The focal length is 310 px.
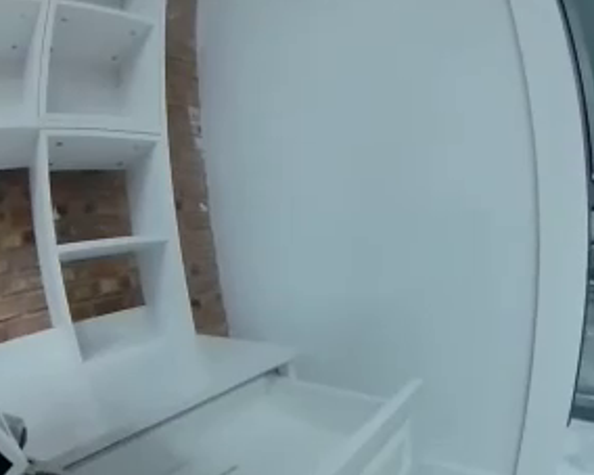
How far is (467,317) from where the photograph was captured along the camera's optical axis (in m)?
0.619

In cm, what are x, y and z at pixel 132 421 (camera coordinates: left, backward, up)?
(21.9, -34.1, -21.7)

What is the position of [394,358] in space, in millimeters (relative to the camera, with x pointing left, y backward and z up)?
(-247, -739, -304)

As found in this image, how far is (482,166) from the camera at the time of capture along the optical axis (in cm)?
61.1

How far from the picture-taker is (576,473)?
16.79 inches

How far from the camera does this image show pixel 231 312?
1.186 meters

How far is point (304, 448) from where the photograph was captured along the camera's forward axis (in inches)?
16.37

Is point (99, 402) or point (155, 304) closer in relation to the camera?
point (99, 402)

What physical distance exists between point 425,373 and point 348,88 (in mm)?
751

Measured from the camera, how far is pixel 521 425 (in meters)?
0.511

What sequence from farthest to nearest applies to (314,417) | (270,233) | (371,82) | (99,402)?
(270,233) → (371,82) → (314,417) → (99,402)

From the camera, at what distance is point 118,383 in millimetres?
472

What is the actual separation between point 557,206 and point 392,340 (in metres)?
0.487

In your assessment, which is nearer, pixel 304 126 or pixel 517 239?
pixel 517 239

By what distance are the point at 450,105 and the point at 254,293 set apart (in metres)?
0.806

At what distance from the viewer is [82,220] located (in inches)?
35.23

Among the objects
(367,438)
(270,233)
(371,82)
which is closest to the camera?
(367,438)

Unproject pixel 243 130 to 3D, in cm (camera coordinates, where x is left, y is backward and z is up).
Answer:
(17.7, -109.1, 35.5)

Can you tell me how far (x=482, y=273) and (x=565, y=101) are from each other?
0.387 meters

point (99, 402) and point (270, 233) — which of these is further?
point (270, 233)

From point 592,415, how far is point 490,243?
0.678m

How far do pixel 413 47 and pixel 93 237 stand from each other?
0.984 metres

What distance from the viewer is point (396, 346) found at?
28.90 inches
